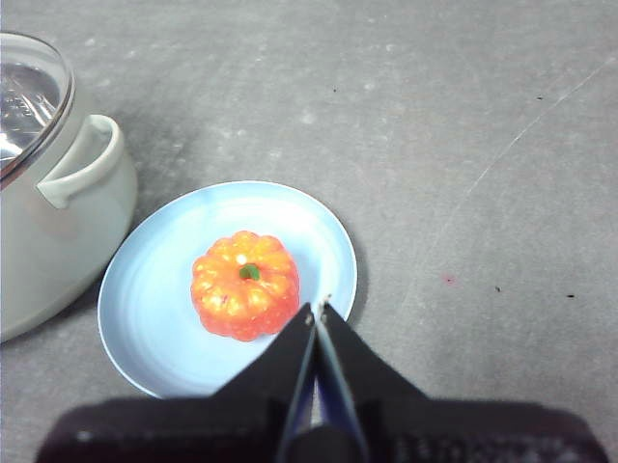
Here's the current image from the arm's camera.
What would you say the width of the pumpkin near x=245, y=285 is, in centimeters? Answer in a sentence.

From the image, the width of the pumpkin near x=245, y=285 is estimated at 7.6 cm.

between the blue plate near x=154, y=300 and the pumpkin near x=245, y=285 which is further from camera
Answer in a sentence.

Ranking the blue plate near x=154, y=300 and the pumpkin near x=245, y=285 by depth, the farther comes out as the blue plate.

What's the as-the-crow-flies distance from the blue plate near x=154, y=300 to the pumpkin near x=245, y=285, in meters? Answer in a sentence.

The pumpkin near x=245, y=285 lies at a distance from the blue plate near x=154, y=300 of about 0.103 m.

